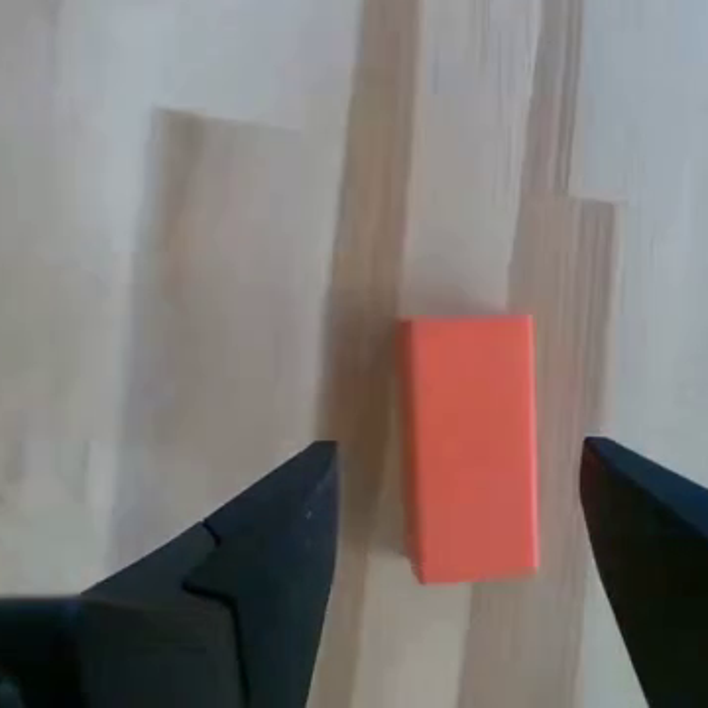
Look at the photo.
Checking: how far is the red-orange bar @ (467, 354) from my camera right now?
0.143m
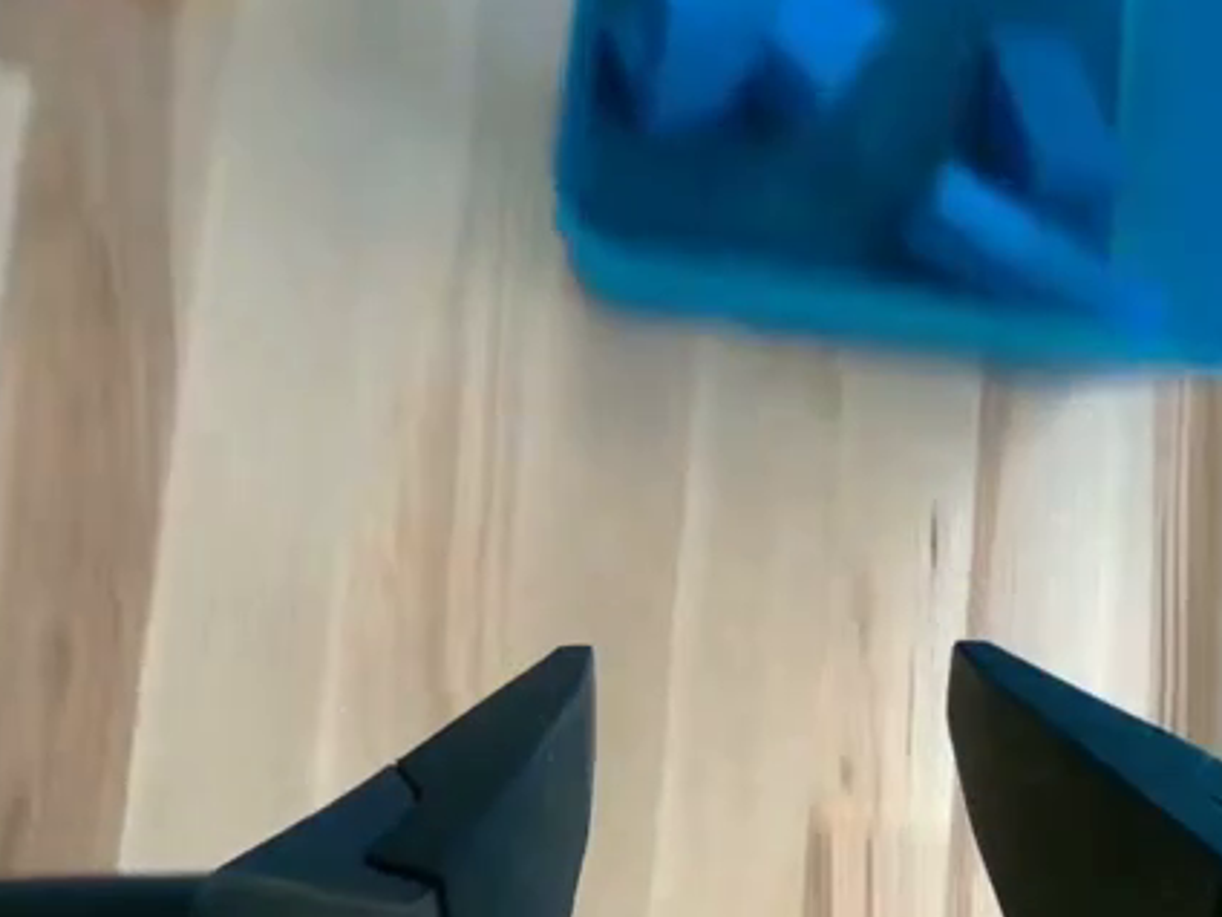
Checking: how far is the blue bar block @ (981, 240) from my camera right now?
0.261m
